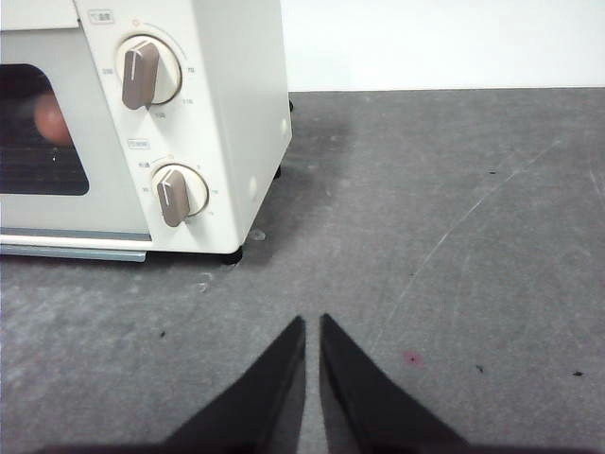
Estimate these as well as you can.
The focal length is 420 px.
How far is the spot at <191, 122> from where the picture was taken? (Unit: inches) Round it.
10

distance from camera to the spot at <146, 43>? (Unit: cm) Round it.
22

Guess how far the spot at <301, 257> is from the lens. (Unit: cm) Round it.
34

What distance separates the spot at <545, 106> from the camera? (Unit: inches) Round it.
23

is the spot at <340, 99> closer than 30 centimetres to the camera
no

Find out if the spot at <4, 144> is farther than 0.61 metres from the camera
no

